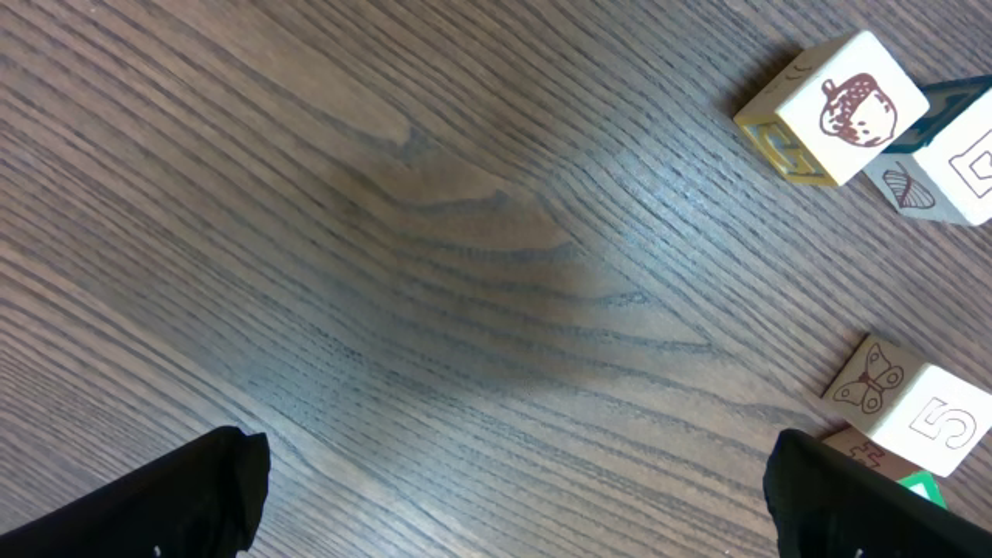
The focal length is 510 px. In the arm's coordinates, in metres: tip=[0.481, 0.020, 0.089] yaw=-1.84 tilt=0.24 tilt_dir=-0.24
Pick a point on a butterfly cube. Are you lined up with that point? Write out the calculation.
Butterfly cube: pixel (918, 409)
Going straight down, the gripper lands at: (498, 318)
Error right in the image ≈ 0.134 m
Error up in the image ≈ -0.019 m
Image right, in the arm's axes = (cos(yaw), sin(yaw)) = (cos(-1.84), sin(-1.84)) = (-0.266, -0.964)
Image up, in the arm's axes = (-sin(yaw), cos(yaw)) = (0.964, -0.266)
Move = error right × image right + error up × image up = 0.134 × (-0.266, -0.964) + (-0.019) × (0.964, -0.266) = (-0.054, -0.124) m
Target = tip + move = (0.481, 0.020) + (-0.054, -0.124) = (0.427, -0.104) m
Distance to move = √((-0.054)² + (-0.124)²) = 0.135 m
Lined up (within 0.02 m)? 0.135 ≥ 0.02, so no
